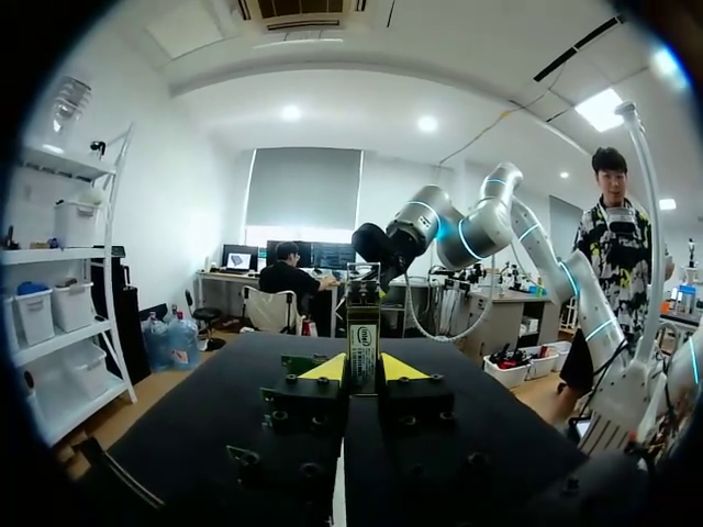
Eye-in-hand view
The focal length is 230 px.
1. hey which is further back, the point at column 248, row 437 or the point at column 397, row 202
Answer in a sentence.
The more distant is the point at column 397, row 202.
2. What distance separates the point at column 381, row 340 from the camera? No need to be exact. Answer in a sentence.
It's 0.7 meters away.
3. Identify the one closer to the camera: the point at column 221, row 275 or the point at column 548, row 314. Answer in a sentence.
The nearer one is the point at column 548, row 314.
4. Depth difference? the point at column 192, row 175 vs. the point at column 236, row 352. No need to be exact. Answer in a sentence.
The gap is 1.5 meters.
